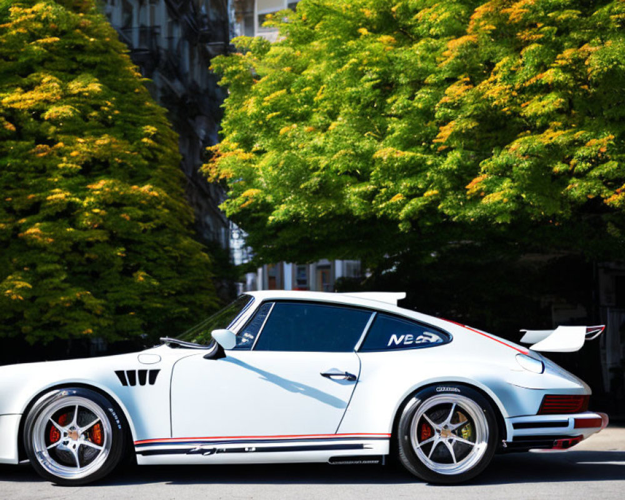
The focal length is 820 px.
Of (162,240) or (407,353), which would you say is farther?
(162,240)

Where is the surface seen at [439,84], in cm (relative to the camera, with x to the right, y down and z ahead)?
(219, -287, 1420)

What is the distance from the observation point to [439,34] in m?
14.5

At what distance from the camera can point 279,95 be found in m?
16.8

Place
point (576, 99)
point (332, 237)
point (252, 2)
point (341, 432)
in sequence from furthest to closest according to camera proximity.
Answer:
point (252, 2) → point (332, 237) → point (576, 99) → point (341, 432)

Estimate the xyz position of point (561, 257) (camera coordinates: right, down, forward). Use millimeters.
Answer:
(5381, 169, 17688)

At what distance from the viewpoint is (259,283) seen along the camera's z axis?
65.7 metres

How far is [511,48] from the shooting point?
1352 centimetres

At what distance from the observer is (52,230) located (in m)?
16.0

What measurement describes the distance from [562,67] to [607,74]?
650mm

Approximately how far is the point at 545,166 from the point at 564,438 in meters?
7.35

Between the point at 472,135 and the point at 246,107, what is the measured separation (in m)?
6.14

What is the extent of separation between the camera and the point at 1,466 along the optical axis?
264 inches

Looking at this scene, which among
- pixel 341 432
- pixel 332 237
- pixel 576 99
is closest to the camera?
pixel 341 432

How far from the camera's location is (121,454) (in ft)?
18.8

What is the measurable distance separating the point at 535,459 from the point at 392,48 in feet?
31.6

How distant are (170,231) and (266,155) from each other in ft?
11.6

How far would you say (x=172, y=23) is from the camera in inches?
1372

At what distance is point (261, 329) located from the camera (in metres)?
5.97

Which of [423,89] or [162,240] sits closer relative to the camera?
[423,89]

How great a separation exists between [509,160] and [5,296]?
30.8 feet

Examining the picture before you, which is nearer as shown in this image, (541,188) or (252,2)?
(541,188)

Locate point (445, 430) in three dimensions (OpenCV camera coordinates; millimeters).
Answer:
(939, 1275, 5789)
